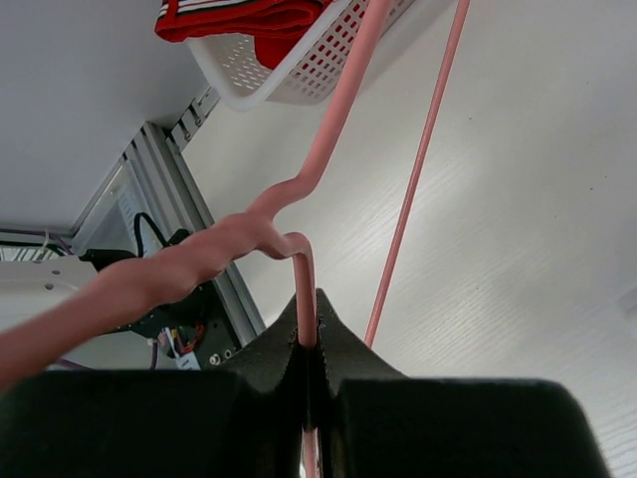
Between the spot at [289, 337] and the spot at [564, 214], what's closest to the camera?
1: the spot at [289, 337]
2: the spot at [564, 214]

1

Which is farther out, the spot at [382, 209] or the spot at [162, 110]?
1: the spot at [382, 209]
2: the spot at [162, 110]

2

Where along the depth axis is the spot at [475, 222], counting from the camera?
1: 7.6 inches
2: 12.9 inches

2

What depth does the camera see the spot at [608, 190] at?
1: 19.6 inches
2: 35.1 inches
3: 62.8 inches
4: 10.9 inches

4

